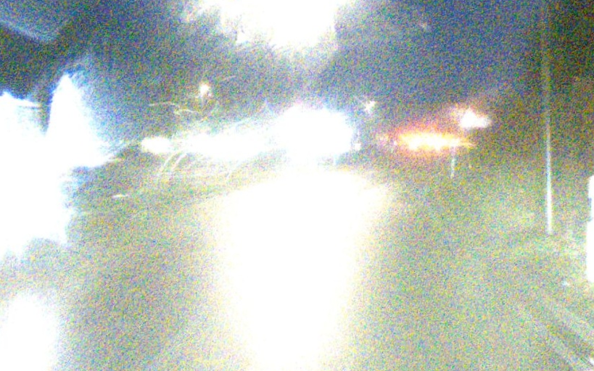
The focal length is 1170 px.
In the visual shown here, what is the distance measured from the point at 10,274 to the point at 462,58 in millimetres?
41078

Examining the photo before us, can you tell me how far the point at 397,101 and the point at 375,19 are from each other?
3.70m

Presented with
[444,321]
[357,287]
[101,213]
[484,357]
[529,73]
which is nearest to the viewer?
[484,357]

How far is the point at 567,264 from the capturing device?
13.0 metres

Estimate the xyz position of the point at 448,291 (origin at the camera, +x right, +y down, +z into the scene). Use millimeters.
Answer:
(1565, 1044, 12062)

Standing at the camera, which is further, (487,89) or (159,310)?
(487,89)

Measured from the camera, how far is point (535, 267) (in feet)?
41.9

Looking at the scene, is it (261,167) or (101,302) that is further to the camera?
(261,167)

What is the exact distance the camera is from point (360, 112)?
53.3 meters

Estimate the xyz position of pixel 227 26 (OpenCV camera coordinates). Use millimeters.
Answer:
(-3151, -6839, 52845)

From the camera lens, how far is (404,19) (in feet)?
173

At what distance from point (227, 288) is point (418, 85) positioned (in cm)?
4157

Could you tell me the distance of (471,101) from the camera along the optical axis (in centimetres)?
5268

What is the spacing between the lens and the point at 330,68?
53.3 m

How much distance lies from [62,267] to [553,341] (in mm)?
6950

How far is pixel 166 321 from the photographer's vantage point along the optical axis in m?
10.0

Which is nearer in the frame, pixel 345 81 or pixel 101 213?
pixel 101 213

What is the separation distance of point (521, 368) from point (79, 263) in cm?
763

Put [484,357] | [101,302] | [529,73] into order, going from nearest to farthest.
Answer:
[484,357] → [101,302] → [529,73]

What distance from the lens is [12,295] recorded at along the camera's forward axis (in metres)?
11.4

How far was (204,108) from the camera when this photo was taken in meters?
53.3

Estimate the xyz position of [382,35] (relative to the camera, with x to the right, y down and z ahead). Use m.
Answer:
(3.88, -6.49, 52.84)

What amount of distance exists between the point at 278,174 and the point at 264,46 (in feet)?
18.3
